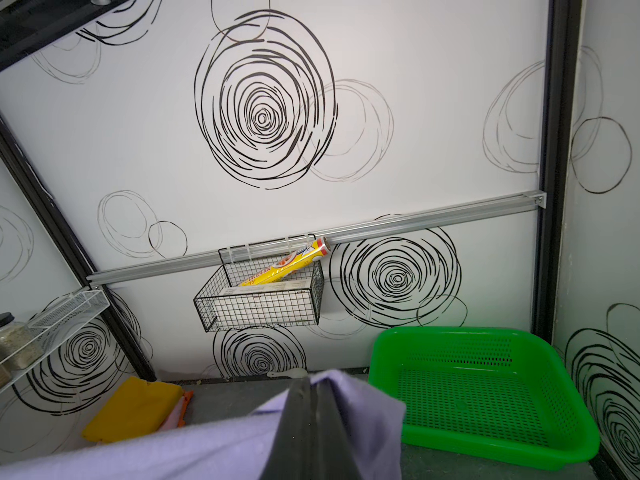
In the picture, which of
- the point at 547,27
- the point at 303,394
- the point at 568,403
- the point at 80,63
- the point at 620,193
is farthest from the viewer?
the point at 80,63

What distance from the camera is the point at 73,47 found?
0.56m

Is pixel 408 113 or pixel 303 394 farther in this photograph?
pixel 408 113

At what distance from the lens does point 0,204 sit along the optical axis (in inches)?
25.09

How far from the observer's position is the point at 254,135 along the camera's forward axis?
0.60 metres

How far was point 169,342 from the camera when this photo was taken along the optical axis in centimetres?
89.3

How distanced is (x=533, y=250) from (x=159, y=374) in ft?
3.90

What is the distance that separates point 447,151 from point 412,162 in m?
0.07

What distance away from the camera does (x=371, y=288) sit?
0.72 meters

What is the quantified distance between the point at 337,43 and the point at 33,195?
865 mm

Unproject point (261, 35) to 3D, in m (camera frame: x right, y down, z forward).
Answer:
(-0.114, -0.370, 0.516)

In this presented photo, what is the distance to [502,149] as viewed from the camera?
0.55 meters

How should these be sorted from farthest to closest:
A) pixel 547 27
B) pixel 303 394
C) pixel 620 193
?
pixel 547 27
pixel 620 193
pixel 303 394

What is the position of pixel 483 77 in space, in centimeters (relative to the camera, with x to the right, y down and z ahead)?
(29.8, -27.7, 50.4)

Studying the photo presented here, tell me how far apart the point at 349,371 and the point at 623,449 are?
0.55m

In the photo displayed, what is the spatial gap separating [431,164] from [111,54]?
723mm

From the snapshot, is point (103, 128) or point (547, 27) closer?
point (547, 27)

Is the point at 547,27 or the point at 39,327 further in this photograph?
the point at 39,327

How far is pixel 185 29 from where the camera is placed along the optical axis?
52.7cm

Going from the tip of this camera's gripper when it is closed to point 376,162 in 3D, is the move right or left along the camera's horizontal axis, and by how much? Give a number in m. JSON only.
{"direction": "right", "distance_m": 0.124}

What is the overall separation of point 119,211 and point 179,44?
44.5 centimetres

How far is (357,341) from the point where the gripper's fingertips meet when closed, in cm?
72.8

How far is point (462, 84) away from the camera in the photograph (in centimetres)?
51.2

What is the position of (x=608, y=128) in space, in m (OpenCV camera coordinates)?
(0.431, -0.155, 0.420)

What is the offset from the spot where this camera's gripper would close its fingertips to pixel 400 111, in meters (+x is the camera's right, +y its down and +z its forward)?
(0.163, -0.289, 0.447)

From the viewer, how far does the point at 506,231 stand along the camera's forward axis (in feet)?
2.01

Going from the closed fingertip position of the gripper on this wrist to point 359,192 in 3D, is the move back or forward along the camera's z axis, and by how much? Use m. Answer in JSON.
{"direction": "forward", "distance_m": 0.522}
